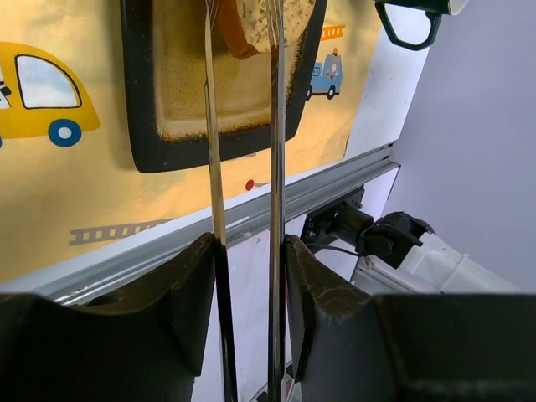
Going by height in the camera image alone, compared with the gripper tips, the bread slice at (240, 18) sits higher.
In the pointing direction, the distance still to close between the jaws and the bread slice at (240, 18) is 5.2 in.
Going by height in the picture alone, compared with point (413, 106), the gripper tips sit lower.
